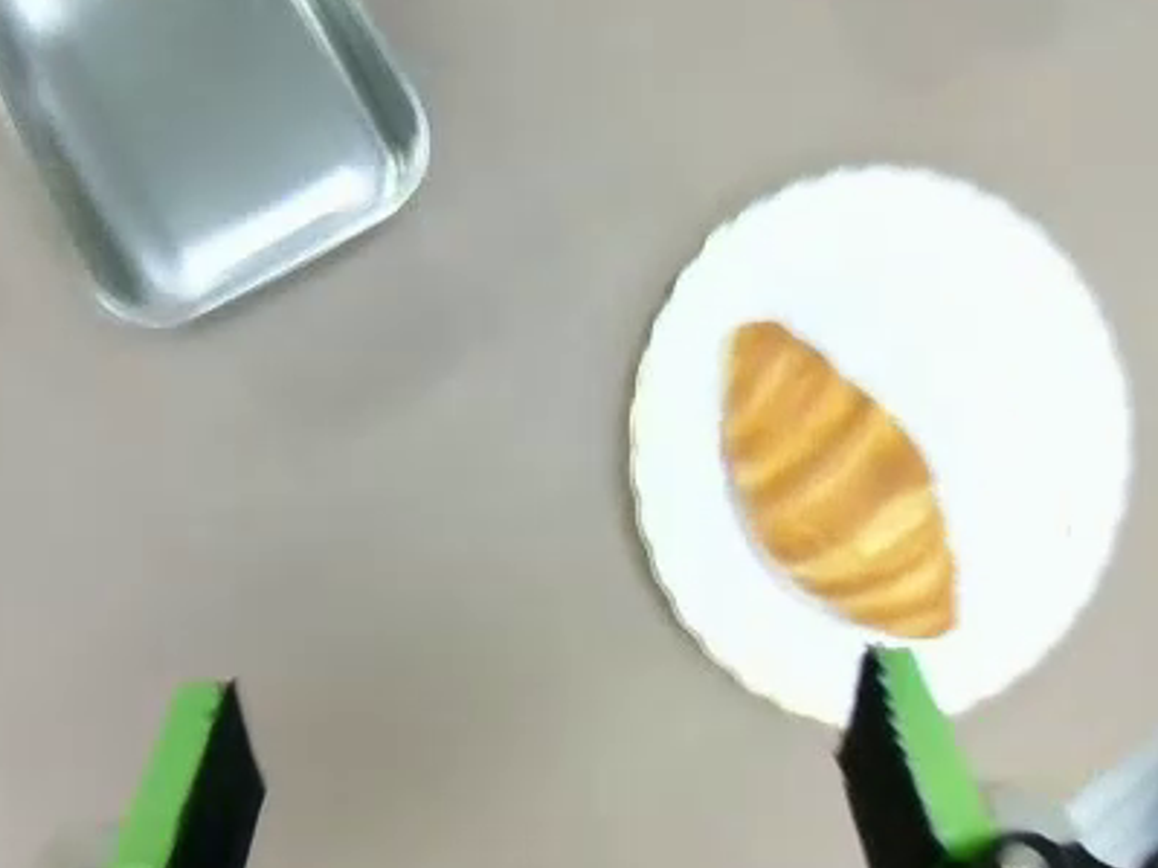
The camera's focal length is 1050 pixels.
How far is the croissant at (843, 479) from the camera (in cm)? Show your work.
Real size ≈ 6.8 cm
Opposite edges: (770, 553), (897, 425)
Size in pixels = √((897 - 770)² + (553 - 425)²) = 180 px
Distance from the camera = focal length × real size / size in pixels = 1050 × 6.8 / 180 = 39.7 cm
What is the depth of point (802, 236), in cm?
39.8
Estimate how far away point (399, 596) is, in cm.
39.0
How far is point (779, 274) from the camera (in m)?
0.397
